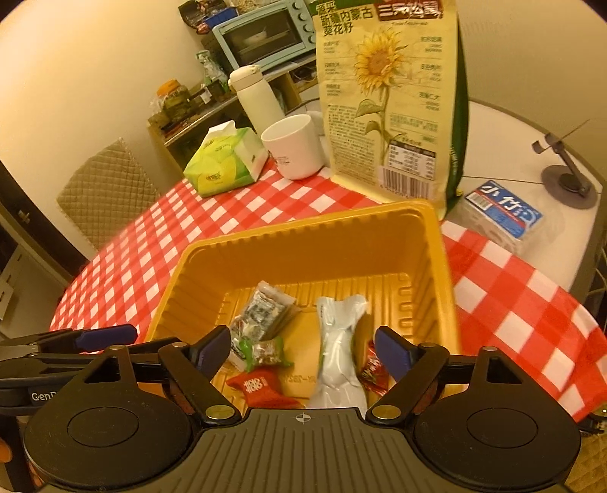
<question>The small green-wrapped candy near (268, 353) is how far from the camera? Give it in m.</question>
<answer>0.242</answer>
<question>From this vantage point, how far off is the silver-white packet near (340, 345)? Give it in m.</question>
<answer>0.221</answer>
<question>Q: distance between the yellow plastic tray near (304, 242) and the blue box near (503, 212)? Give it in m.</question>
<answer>0.206</answer>
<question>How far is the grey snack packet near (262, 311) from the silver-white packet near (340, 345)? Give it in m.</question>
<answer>0.089</answer>
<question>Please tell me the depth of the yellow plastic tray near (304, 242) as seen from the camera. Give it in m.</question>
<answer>0.276</answer>
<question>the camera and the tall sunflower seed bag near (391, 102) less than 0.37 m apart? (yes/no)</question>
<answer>Yes.</answer>
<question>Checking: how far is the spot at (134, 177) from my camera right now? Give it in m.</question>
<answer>1.088</answer>
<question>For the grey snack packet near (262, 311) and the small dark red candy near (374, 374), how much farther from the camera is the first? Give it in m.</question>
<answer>0.071</answer>
